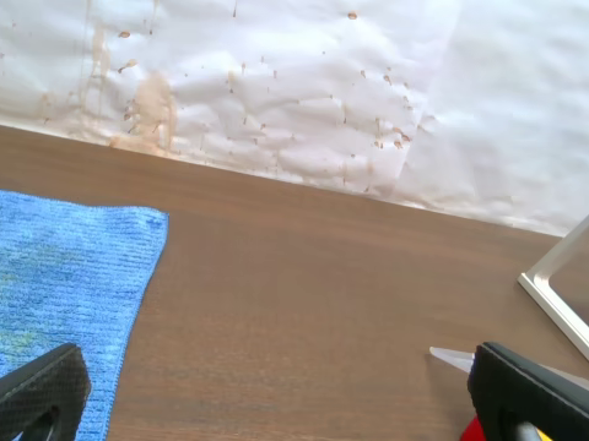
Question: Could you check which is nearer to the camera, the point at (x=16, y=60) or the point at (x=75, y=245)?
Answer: the point at (x=75, y=245)

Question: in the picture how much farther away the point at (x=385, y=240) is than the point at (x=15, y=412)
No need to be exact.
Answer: 48 cm

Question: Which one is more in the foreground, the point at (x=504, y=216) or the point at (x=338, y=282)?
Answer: the point at (x=338, y=282)

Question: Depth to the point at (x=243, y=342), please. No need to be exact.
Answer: 33 cm

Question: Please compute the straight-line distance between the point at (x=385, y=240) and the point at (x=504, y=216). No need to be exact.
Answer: 30 cm

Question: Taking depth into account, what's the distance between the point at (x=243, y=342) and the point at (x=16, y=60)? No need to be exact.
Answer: 51 cm

